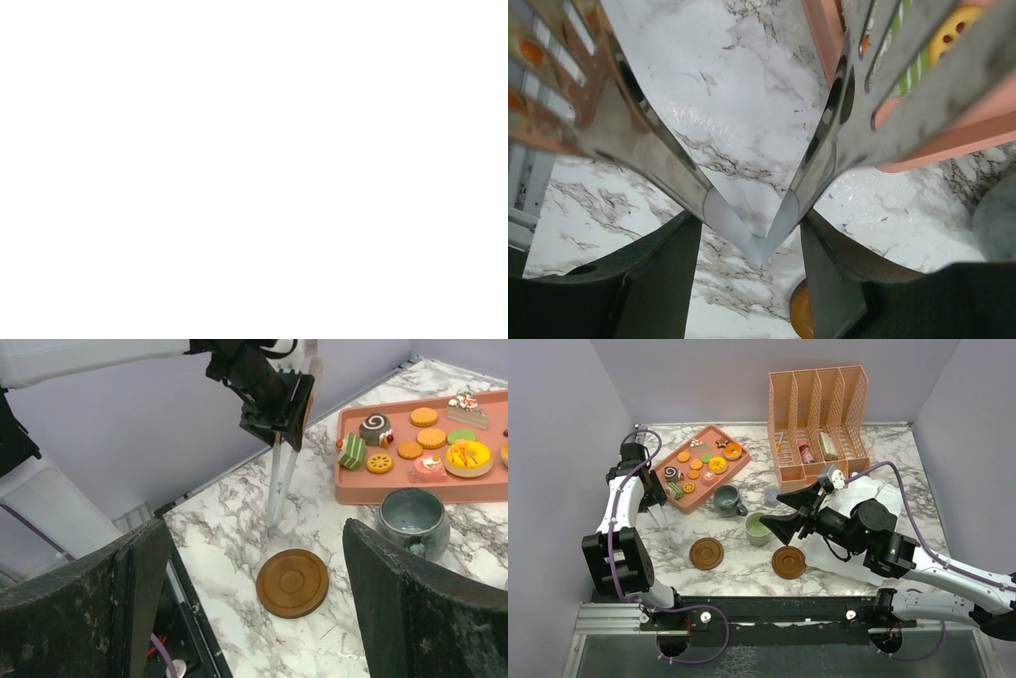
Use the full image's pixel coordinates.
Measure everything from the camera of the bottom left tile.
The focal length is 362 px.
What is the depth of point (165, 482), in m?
0.77
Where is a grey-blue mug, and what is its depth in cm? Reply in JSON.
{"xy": [411, 521], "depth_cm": 48.7}
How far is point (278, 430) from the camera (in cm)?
51.7
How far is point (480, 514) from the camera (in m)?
0.53
